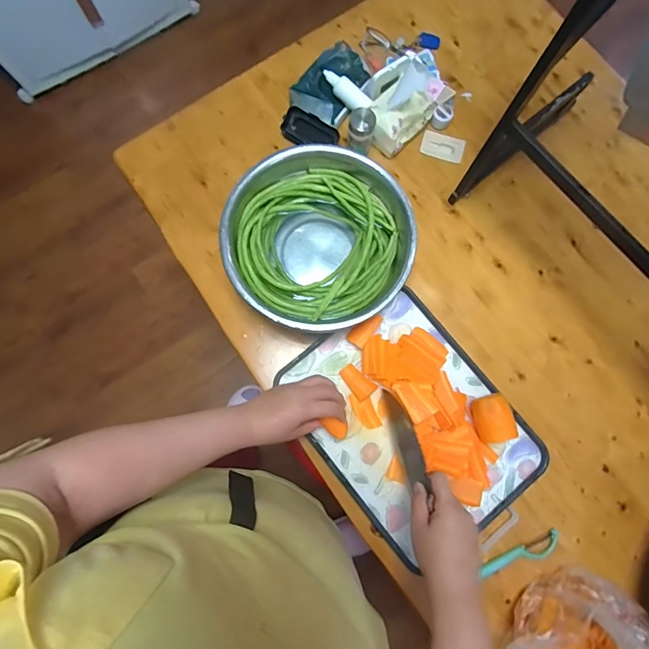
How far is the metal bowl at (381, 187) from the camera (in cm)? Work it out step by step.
Endpoints: (219, 238), (417, 238)
True size ≈ 32.3 cm
Size in pixels = 417 - 219 = 198 px
Focal length ≈ 380 px
Depth = focal length · true size / size in pixels = 380 · 32.3 / 198 = 62.0 cm
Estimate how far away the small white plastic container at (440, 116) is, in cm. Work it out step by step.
Endpoints: (448, 103), (436, 130)
True size ≈ 5.4 cm
Size in pixels = √((448 - 436)² + (130 - 103)²) = 30 px
Depth = focal length · true size / size in pixels = 380 · 5.4 / 30 = 68.4 cm
